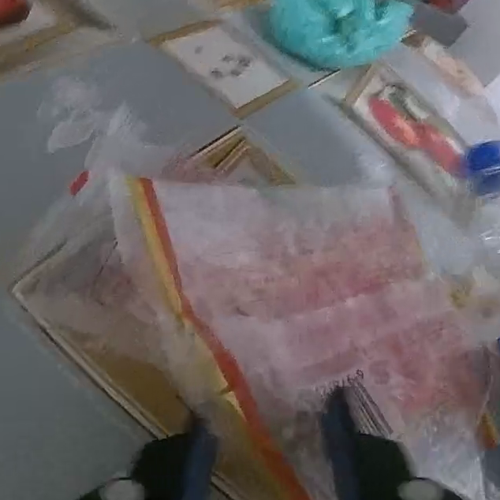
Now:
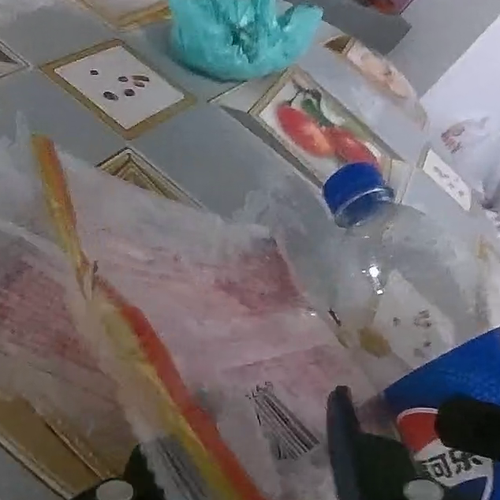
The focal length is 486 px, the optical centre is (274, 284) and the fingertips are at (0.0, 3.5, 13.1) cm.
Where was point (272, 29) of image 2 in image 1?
[369, 21]
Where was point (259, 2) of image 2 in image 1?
out of view
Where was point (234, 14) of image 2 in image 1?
[336, 3]
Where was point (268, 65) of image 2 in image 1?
[363, 56]
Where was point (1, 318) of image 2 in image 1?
[132, 285]
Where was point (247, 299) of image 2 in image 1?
[364, 276]
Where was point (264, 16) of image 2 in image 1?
[362, 7]
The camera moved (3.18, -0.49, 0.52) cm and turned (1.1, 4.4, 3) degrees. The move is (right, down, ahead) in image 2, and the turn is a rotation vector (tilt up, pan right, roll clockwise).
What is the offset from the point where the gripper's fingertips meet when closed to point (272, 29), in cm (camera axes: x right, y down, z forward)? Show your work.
Same point in image 1: (369, 21)
Lens distortion: too large to triangulate
Estimated depth ≈ 27.2 cm
Right of the camera ≈ -0.1 cm
Down from the camera ≈ -15.8 cm
Offset = (right, down, depth) - fingertips = (-0.1, -15.8, 27.2) - (0.0, 3.5, 13.1) = (-0.1, -19.3, 14.1) cm
Between the fingers? no
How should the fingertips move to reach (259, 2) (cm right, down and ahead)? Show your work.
Same point in image 1: out of view, so can't triangulate
Estimated depth ≈ 26.2 cm
Right of the camera ≈ -0.9 cm
Down from the camera ≈ -17.2 cm
Offset = (right, down, depth) - fingertips = (-0.9, -17.2, 26.2) - (0.0, 3.5, 13.1) = (-0.9, -20.7, 13.1) cm
Between the fingers? no
